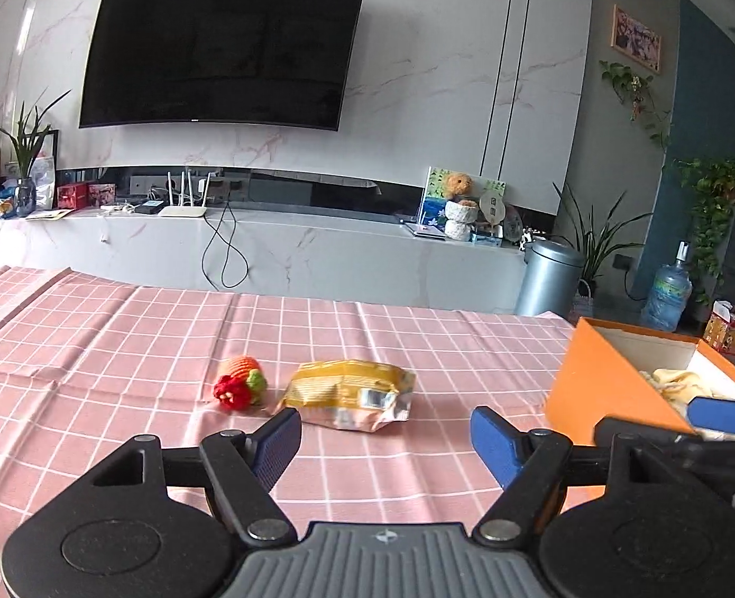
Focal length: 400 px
The pink checked tablecloth located at (x=119, y=349) and the metal bin located at (x=547, y=280): which of them is farther from the lens? Answer: The metal bin, it's more distant.
The metal bin located at (x=547, y=280) to the yellow snack bag located at (x=350, y=392), how far? Answer: Close to 54.9 inches.
Which is nearer to us in this shot, the long white TV console located at (x=277, y=247) or the orange box located at (x=596, y=386)? Answer: The orange box, it seems.
With pixel (x=663, y=402) as zero, what's the depth of the yellow snack bag located at (x=350, y=392)? Answer: Roughly 4.4 inches farther from the camera.
